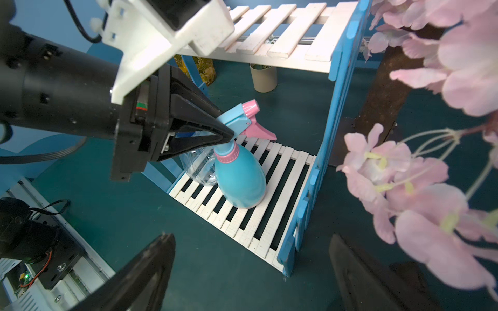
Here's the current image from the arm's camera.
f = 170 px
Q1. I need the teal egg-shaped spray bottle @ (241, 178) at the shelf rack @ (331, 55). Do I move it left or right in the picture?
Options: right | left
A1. right

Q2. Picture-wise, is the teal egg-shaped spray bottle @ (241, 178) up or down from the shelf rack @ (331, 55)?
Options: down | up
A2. down

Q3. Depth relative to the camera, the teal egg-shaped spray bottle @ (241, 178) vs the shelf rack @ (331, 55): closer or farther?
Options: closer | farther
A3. farther

